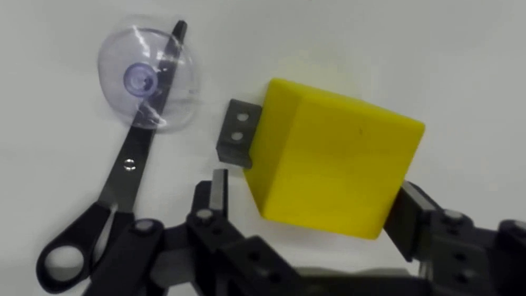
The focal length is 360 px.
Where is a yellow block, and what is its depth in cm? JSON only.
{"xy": [333, 149], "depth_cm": 13.3}
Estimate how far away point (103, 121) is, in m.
0.166
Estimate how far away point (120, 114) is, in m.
0.166
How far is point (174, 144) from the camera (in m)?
0.173
